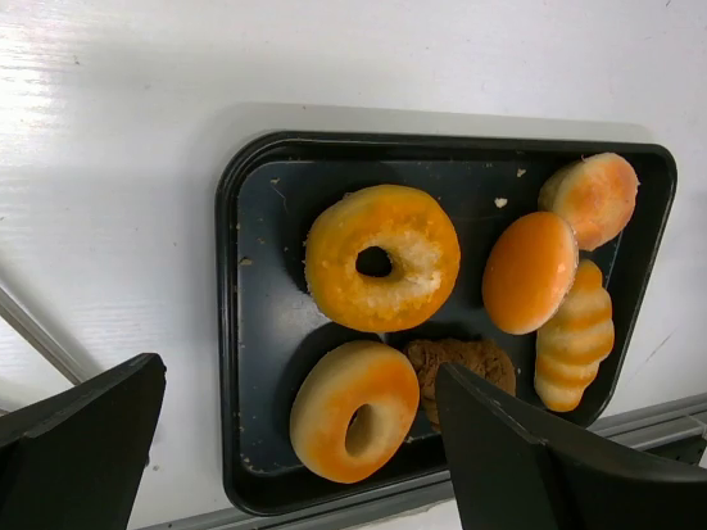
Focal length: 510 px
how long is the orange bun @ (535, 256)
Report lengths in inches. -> 3.2 in
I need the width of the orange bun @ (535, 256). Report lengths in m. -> 0.054 m
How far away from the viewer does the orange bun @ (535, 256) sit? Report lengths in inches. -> 12.3 in
